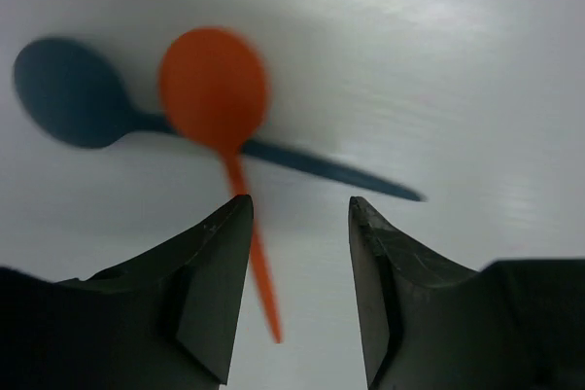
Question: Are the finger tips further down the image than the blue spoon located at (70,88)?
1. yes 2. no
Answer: 1

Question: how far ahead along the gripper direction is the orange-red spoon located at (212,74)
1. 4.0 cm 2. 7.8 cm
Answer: 1

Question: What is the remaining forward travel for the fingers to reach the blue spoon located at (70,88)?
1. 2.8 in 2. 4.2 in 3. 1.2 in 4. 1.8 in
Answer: 3

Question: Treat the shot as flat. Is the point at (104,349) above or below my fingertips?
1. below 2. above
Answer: 1

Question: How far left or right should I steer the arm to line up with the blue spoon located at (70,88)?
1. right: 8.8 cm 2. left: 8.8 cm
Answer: 2

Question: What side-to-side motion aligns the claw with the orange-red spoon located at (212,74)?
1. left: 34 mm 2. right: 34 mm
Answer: 1

